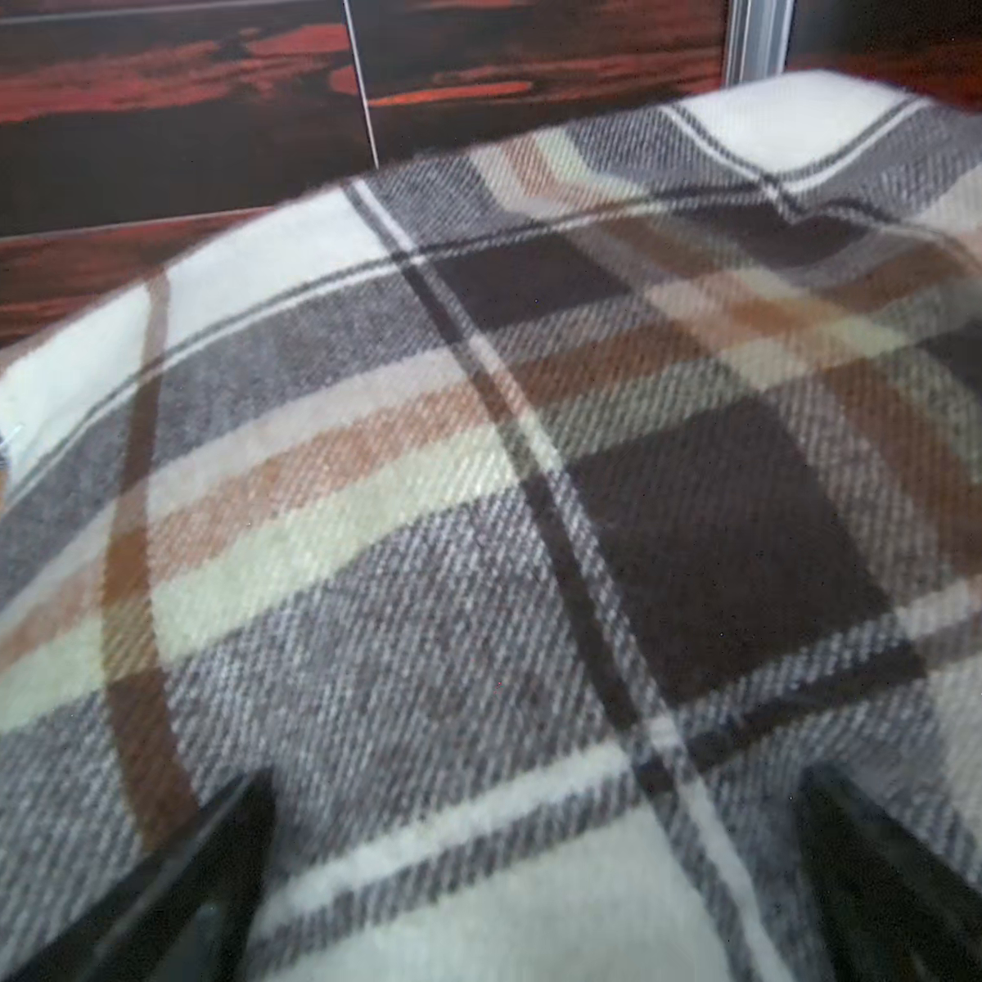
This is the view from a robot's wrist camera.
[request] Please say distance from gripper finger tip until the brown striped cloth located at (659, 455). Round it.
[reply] 7 cm
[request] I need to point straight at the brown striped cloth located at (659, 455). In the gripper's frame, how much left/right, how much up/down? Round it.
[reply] 3 cm right / 4 cm up
